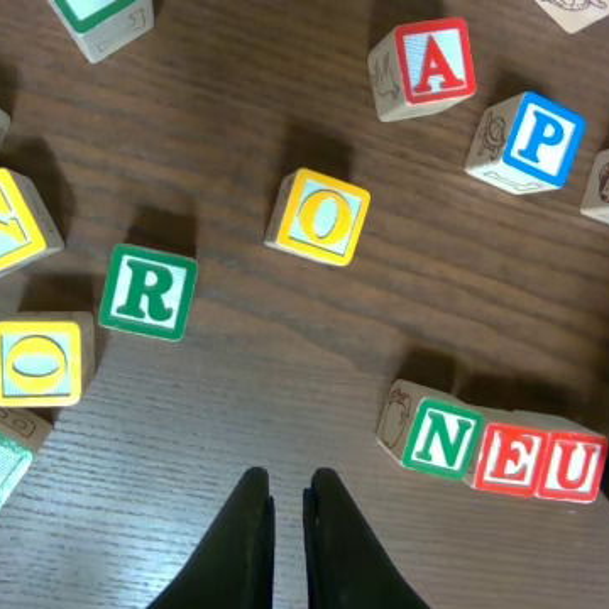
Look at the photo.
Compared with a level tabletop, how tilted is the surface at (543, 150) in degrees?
1
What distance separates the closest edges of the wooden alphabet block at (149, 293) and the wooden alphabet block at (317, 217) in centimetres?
2.6
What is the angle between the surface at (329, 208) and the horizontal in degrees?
0
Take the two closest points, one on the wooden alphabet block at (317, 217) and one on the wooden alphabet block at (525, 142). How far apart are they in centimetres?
5.3
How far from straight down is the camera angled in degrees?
14
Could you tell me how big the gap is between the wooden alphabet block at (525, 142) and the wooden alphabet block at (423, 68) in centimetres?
1.6
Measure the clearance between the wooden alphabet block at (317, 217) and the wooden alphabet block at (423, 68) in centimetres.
3.5
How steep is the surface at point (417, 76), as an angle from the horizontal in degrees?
2
